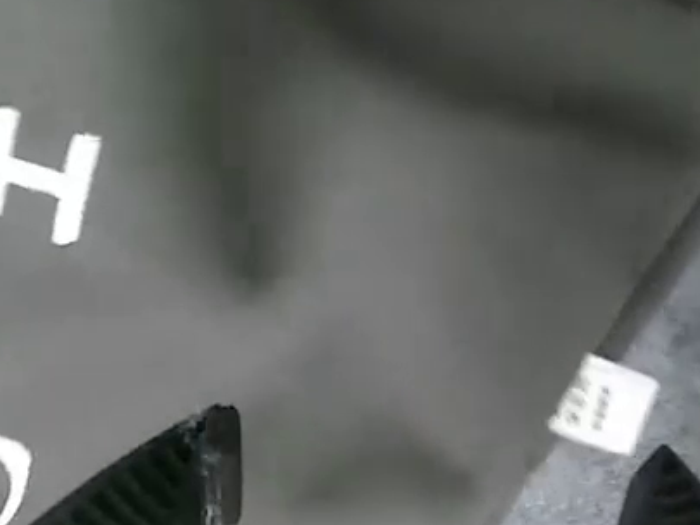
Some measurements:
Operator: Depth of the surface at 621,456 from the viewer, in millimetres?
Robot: 184 mm
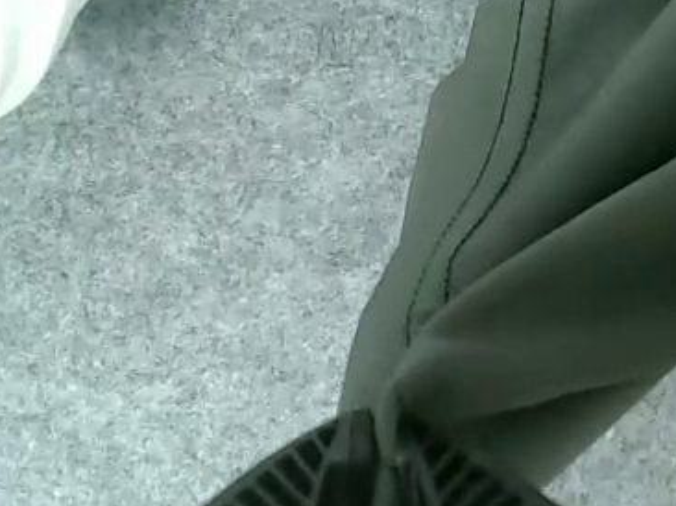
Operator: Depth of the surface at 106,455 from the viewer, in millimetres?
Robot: 196 mm
